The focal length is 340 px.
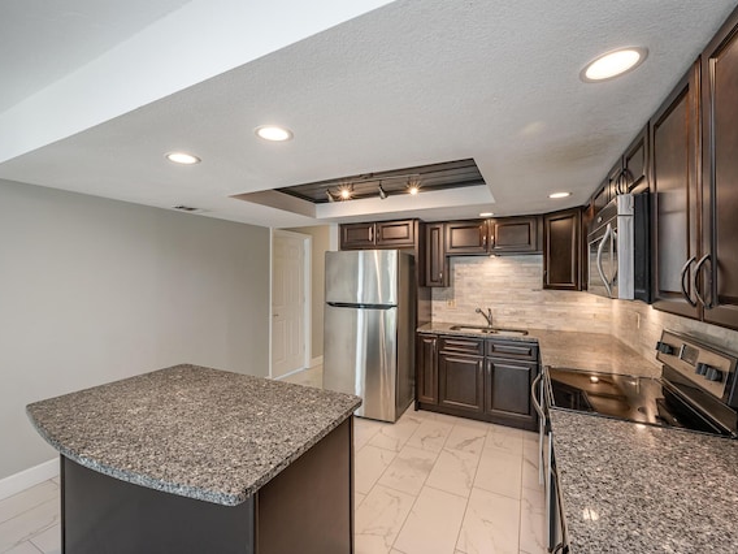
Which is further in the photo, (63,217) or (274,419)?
(63,217)

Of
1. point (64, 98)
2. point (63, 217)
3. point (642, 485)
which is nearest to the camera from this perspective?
point (642, 485)

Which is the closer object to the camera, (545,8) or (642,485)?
(545,8)

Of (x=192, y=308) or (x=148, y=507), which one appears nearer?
(x=148, y=507)

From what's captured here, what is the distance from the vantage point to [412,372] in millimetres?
3786

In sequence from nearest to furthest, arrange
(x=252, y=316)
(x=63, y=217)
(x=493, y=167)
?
1. (x=493, y=167)
2. (x=63, y=217)
3. (x=252, y=316)

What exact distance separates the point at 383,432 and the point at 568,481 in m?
2.46

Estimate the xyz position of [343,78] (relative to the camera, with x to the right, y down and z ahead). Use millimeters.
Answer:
(-84, -637, 1082)

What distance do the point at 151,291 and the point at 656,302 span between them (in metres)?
3.60

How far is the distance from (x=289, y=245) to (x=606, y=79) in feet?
14.2

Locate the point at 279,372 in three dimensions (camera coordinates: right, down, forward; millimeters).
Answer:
(-1271, 1351, 4730)

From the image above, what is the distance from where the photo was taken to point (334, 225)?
407cm

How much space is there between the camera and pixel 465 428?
3.31 meters

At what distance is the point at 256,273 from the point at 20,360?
231 cm

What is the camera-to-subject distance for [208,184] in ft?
7.63

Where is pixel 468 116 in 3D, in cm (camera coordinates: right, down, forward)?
(39, -64, 136)

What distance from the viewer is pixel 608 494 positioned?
94 cm

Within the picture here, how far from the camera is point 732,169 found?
86cm

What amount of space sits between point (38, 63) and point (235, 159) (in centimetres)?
85

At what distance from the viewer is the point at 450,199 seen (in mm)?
3061

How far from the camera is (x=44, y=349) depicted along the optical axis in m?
2.41

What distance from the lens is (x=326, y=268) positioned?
3.81 metres

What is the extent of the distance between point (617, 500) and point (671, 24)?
124cm
